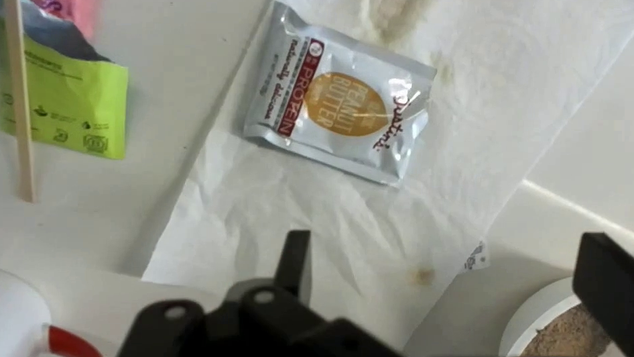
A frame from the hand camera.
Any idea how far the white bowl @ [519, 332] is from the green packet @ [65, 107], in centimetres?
About 27.6 centimetres.
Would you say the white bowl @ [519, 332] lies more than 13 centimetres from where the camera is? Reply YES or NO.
YES.
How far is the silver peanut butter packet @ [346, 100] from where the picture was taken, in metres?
About 0.268 metres.
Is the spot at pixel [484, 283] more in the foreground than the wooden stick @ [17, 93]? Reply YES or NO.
NO.
